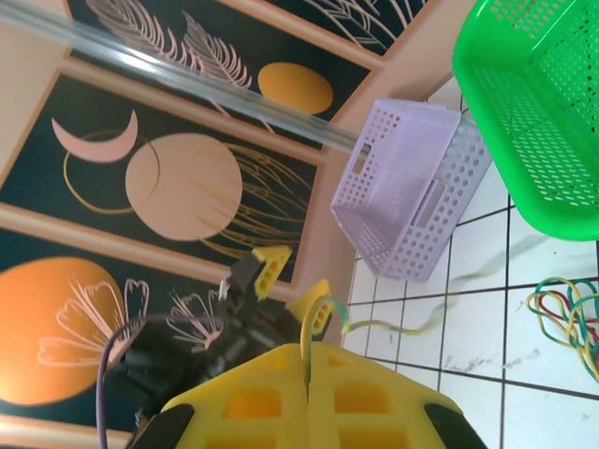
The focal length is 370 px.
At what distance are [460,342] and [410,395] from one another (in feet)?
1.465

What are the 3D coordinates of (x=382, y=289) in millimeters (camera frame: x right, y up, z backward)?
(152, -112, -676)

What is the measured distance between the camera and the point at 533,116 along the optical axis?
402mm

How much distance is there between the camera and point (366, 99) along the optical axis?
0.826 meters

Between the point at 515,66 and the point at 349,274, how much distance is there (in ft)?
1.643

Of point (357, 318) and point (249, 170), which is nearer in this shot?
point (357, 318)

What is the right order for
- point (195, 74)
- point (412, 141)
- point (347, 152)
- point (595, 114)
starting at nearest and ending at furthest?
point (595, 114)
point (412, 141)
point (195, 74)
point (347, 152)

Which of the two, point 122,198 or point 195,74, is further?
point 195,74

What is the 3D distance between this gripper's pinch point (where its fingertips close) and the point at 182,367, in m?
0.313

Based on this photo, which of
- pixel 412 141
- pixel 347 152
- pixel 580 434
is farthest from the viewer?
pixel 347 152

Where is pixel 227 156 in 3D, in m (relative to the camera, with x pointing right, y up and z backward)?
(-0.168, 0.169, -0.870)

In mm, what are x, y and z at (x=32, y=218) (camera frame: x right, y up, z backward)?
(-517, 19, -709)

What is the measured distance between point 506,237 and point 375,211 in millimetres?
362

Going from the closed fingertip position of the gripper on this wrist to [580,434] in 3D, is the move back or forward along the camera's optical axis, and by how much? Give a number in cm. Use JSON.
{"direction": "forward", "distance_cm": 21.2}

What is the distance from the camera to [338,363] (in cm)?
8.0

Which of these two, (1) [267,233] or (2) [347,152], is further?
(2) [347,152]

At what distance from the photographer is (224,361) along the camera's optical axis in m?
0.367

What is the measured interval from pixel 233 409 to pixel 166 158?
0.825 metres

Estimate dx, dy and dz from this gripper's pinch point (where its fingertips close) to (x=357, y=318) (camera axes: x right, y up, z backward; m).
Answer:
(0.114, -0.143, -0.635)

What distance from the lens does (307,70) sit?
2.565 ft

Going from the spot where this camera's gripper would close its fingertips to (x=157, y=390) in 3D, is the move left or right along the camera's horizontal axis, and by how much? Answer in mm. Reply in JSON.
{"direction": "left", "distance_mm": 139}

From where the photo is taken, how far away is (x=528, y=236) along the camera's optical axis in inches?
16.13

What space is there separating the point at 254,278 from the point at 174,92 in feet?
2.189

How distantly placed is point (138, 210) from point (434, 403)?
0.805 m

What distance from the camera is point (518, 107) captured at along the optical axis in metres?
0.411

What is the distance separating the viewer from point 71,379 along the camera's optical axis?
672 millimetres

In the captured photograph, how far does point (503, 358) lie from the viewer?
1.292ft
